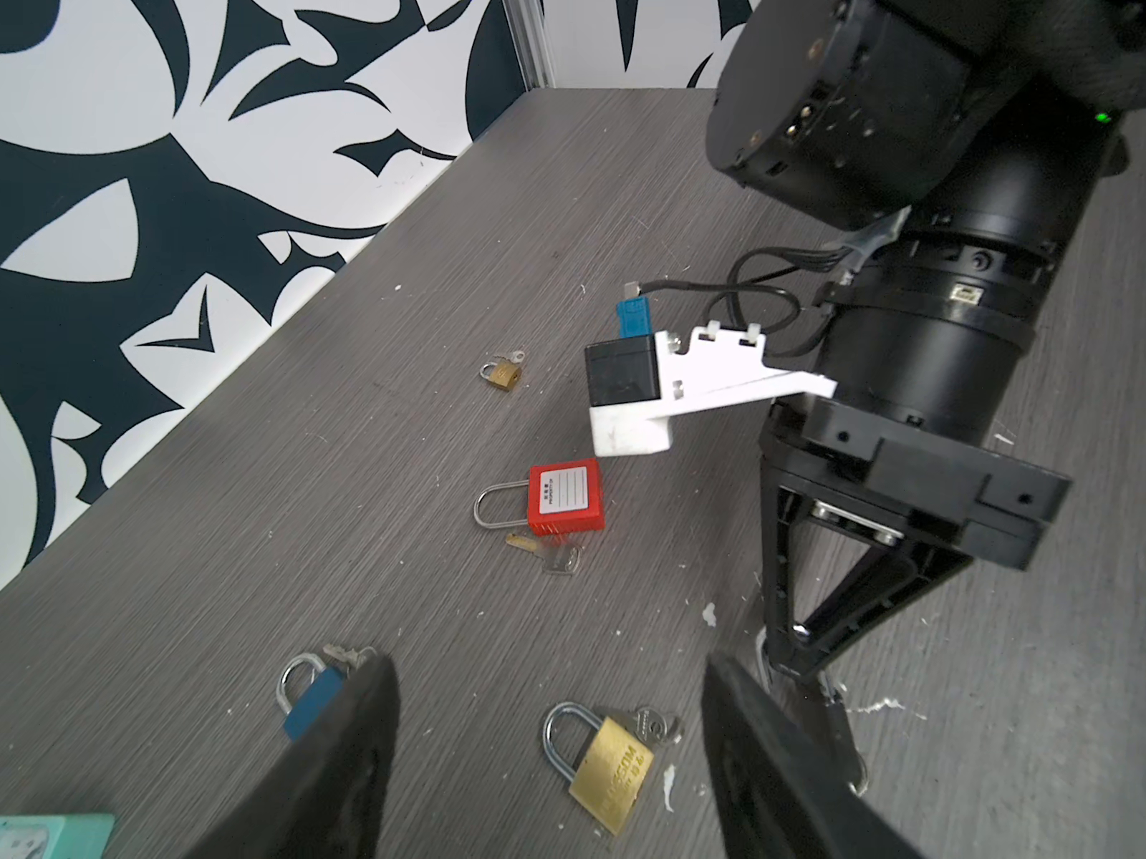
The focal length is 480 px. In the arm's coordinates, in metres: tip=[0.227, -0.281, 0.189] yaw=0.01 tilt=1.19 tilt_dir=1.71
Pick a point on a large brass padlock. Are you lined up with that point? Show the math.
Large brass padlock: pixel (610, 774)
Spot straight below the gripper: (651, 779)
Error right in the image ≈ -0.017 m
Error up in the image ≈ 0.001 m
Image right, in the arm's axes = (cos(yaw), sin(yaw)) = (cos(0.01), sin(0.01)) = (1.000, 0.010)
Image up, in the arm's axes = (-sin(yaw), cos(yaw)) = (-0.010, 1.000)
Move = error right * image right + error up * image up = -0.017 * (1.000, 0.010) + 0.001 * (-0.010, 1.000) = (-0.017, 0.001) m
Goal = tip + move = (0.227, -0.281) + (-0.017, 0.001) = (0.210, -0.280) m
Length of the move = sqrt((-0.017)^2 + 0.001^2) = 0.017 m
Lined up (within 0.02 m)? 0.017 < 0.02, so yes
